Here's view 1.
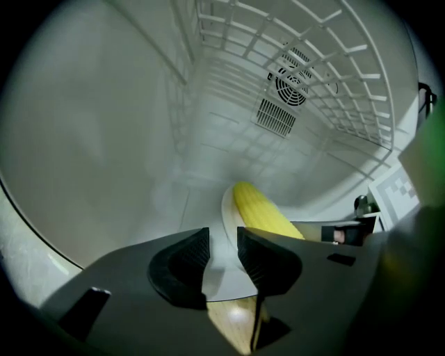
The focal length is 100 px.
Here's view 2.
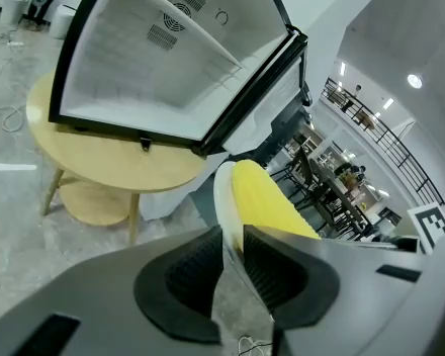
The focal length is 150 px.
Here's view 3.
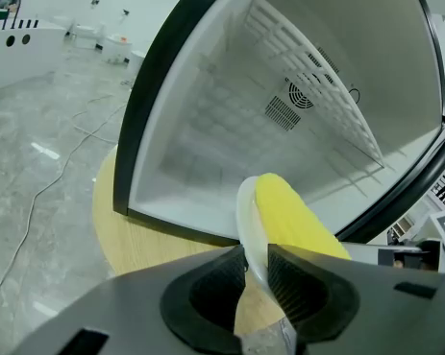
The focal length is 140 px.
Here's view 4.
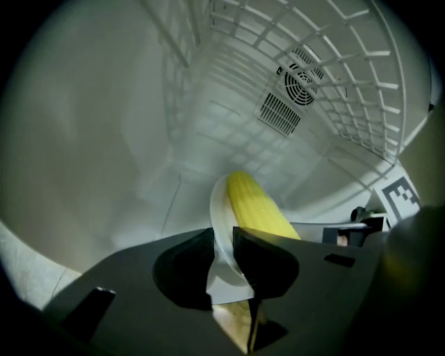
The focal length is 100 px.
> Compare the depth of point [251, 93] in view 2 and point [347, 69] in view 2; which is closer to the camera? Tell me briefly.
It looks like point [251, 93] in view 2 is nearer.
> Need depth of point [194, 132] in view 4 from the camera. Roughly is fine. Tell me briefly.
It's 17 cm away.
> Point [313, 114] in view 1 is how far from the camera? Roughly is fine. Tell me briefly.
The camera is 18 cm from point [313, 114] in view 1.
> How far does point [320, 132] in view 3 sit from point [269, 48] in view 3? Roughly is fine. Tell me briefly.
Looks like 25 cm.
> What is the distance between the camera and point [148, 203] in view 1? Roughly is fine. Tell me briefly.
The depth is 12 cm.
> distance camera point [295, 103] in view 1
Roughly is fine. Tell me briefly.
Depth: 16 cm.
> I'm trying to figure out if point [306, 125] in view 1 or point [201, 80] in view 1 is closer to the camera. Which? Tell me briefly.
I'd say point [201, 80] in view 1.
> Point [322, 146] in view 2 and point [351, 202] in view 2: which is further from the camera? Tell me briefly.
Point [322, 146] in view 2, I'd say.
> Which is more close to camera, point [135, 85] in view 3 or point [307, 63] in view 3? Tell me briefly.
Closer: point [135, 85] in view 3
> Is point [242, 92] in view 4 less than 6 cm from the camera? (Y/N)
N
